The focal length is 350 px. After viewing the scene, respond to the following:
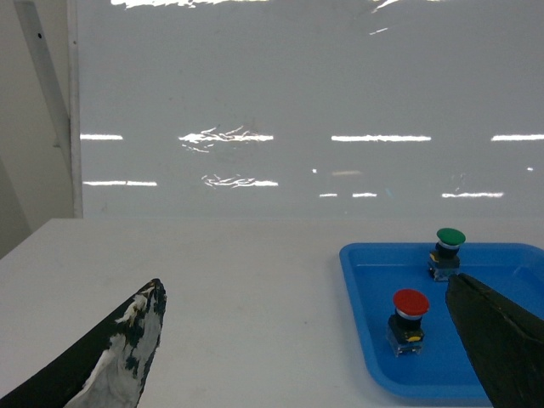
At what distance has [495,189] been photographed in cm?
69.4

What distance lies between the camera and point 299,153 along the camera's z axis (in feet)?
2.267

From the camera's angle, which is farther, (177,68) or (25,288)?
(177,68)

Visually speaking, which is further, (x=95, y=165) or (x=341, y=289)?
(x=95, y=165)

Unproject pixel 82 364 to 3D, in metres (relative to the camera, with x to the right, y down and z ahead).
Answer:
(-0.039, 0.030, 0.068)

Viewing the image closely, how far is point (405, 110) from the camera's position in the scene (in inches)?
26.59

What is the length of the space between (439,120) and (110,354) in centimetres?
73.3

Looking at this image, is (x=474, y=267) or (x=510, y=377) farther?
(x=474, y=267)

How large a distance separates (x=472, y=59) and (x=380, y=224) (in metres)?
0.367

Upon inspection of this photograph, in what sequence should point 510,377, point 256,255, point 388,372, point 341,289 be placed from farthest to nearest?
point 256,255, point 341,289, point 388,372, point 510,377

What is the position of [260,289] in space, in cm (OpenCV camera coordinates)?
(-2.9, 11.5, 51.0)

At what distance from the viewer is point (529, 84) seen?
668 mm

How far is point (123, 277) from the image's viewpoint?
53.8 cm

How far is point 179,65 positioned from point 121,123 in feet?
0.538

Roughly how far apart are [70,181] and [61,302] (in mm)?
345

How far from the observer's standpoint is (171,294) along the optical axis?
50.4 centimetres

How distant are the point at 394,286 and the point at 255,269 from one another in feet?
0.705

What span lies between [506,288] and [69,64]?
0.862 meters

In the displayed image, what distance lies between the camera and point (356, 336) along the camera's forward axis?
1.412ft

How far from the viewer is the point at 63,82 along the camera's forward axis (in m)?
0.703

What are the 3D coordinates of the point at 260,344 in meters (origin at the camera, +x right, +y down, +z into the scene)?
(-0.025, 0.165, 0.424)

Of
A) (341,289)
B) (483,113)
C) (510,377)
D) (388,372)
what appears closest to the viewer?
(510,377)

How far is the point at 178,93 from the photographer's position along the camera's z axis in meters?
0.676
